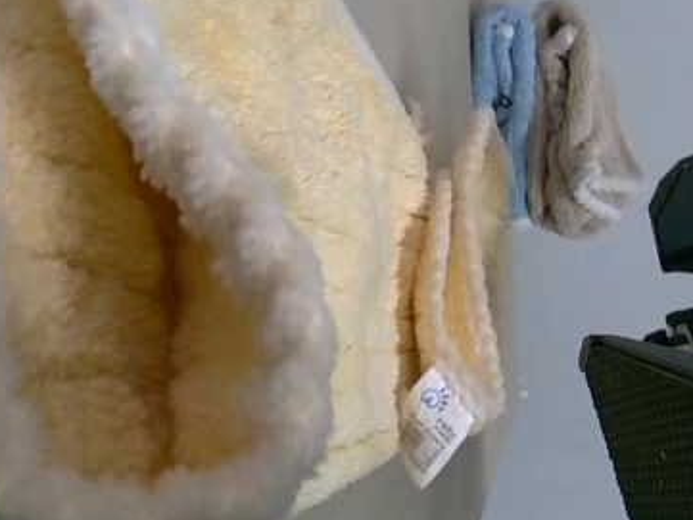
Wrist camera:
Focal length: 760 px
In camera coordinates, the spot at (406, 47) has a depth of 336 millimeters.
As far as I can tell, the spot at (4, 14) is 73 millimeters from the camera.
Measured from the camera, the spot at (298, 400) is 62 millimeters away.
